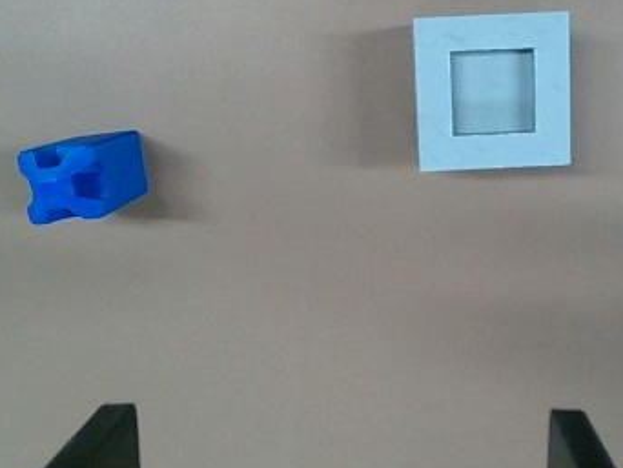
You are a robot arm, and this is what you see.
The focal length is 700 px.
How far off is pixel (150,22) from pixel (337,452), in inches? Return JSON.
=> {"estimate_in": 13.3}
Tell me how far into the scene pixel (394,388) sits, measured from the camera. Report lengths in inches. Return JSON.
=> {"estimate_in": 20.7}
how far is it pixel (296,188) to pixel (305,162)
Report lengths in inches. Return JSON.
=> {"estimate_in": 0.8}
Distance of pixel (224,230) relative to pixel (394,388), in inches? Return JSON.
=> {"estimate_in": 6.7}
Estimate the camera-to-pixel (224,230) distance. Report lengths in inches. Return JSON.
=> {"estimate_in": 20.1}
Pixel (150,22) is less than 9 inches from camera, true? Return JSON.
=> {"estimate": false}
